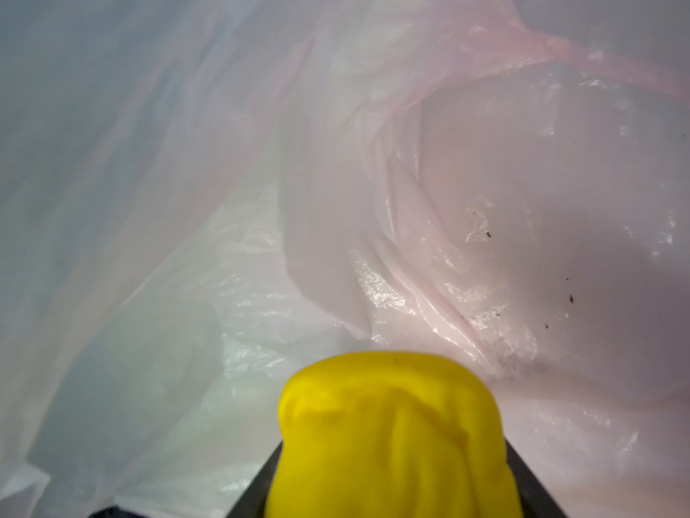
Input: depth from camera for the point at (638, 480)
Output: approximately 13.9 centimeters
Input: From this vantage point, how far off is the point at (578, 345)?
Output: approximately 16.0 centimeters
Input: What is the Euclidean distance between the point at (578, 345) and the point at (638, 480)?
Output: approximately 6.4 centimeters
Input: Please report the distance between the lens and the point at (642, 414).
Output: approximately 14.2 centimeters
